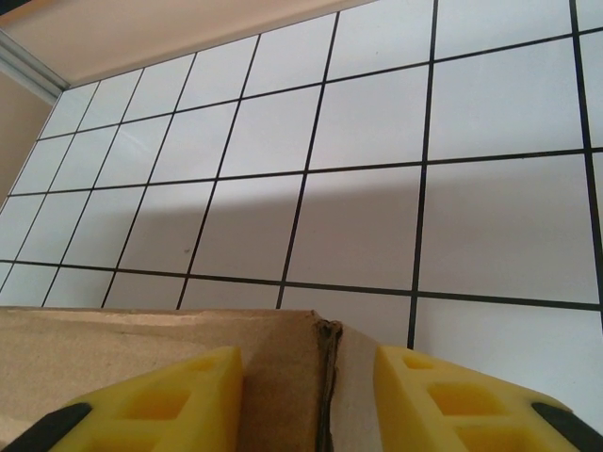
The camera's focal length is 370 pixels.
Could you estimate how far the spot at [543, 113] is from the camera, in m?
0.255
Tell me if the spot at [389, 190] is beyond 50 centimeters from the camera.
no
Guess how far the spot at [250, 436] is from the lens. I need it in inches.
3.6
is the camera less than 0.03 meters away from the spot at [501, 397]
no
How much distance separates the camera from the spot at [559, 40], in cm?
27.1
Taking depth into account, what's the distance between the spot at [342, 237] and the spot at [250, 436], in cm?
20.3
